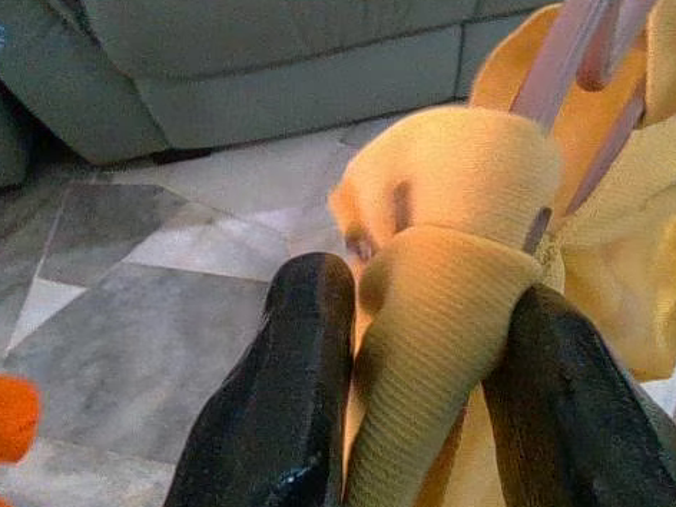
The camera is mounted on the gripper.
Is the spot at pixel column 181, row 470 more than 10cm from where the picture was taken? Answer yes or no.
No
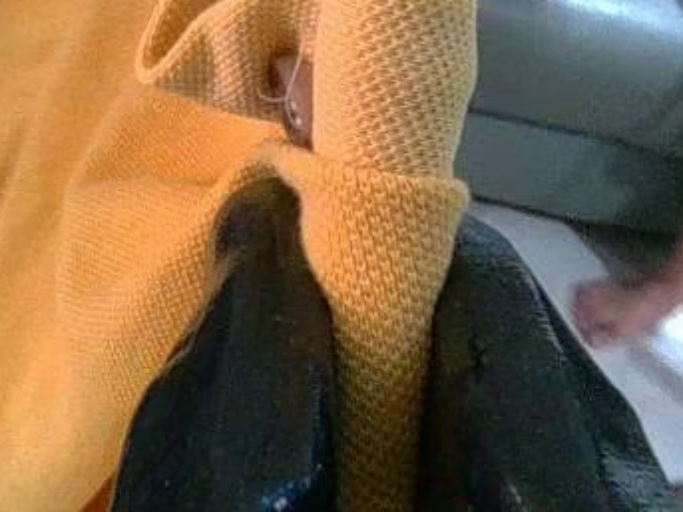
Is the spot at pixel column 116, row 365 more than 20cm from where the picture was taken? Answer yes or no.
No
